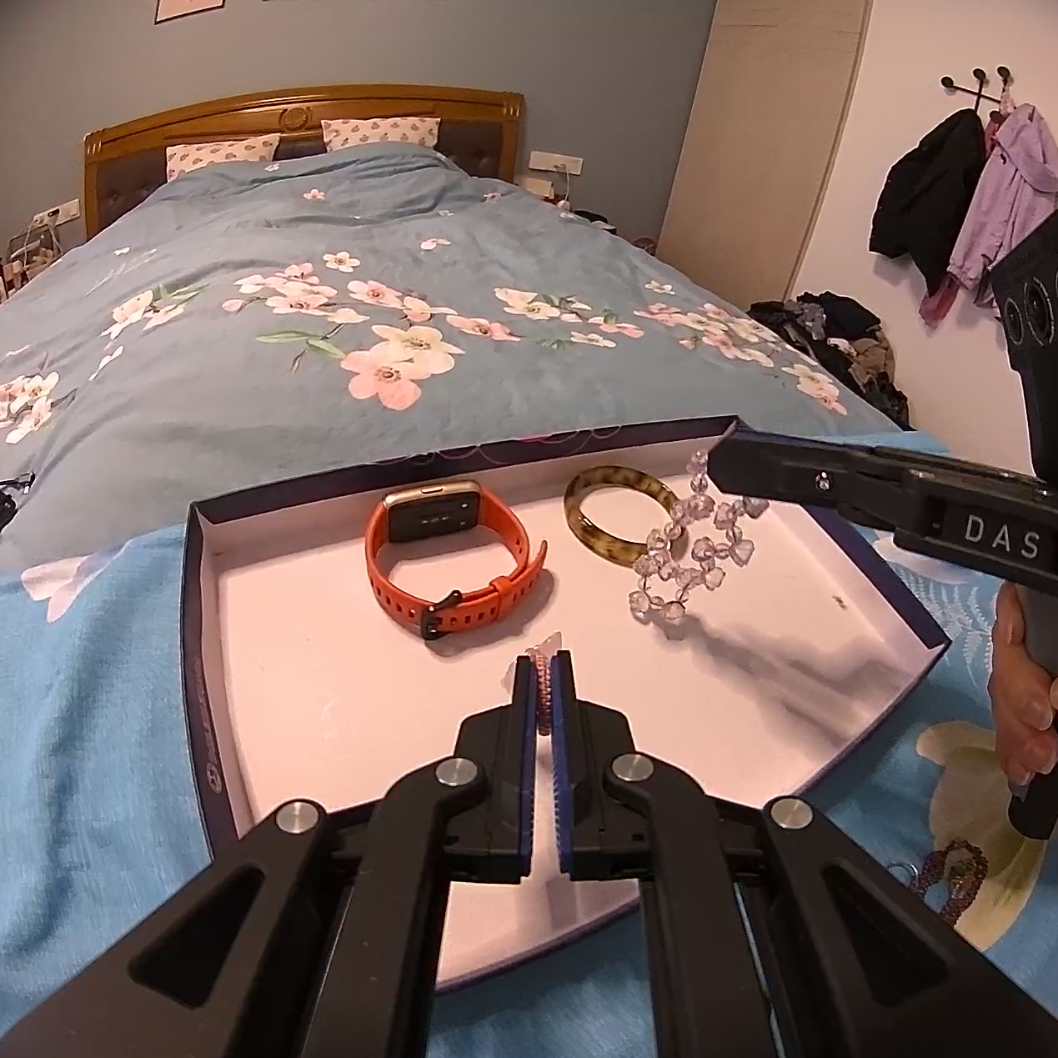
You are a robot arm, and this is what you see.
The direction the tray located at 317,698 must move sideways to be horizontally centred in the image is right.
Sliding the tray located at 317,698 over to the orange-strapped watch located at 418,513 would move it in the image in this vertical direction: up.
